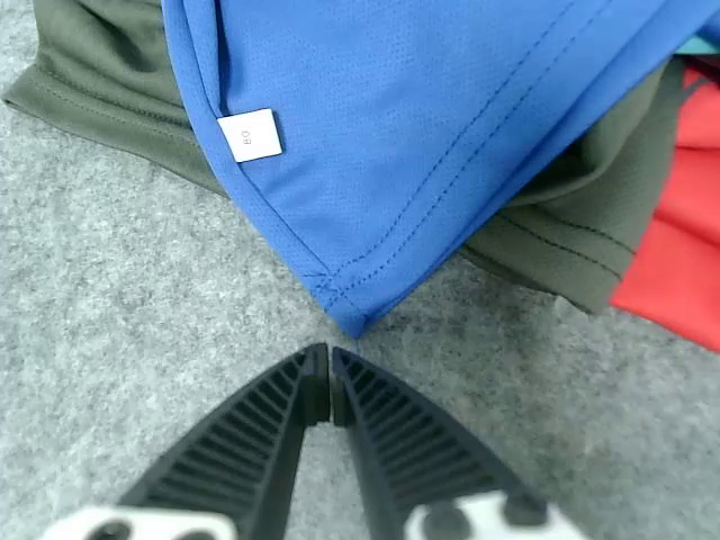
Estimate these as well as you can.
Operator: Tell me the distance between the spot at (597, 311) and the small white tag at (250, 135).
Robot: ~10.9cm
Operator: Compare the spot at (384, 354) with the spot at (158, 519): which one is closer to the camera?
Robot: That's the spot at (158, 519).
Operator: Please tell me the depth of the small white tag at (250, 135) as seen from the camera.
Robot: About 14.3cm.
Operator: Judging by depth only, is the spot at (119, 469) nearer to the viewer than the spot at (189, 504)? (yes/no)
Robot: no
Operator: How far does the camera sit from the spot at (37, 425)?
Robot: Maybe 17.2cm.
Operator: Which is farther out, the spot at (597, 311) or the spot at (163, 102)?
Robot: My answer is the spot at (163, 102).
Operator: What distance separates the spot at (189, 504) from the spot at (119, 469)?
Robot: It's about 10.6cm.
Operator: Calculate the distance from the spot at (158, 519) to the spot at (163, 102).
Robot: Somewhere around 15.0cm.
